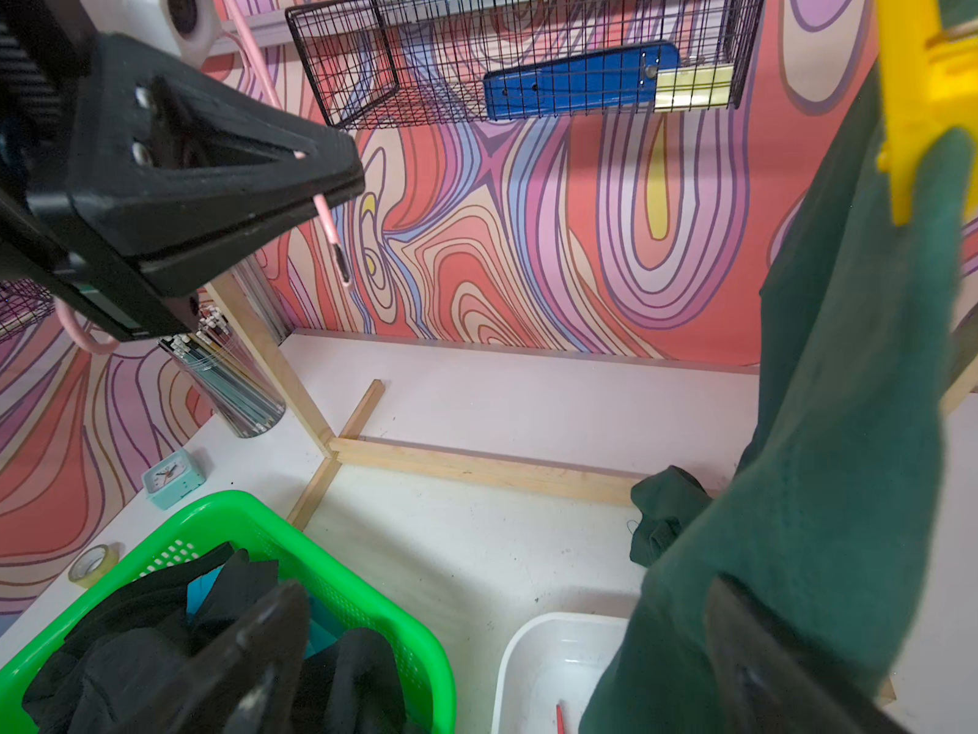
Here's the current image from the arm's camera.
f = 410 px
gap fingertips the yellow clothespin near <933, 108>: 4.4 in
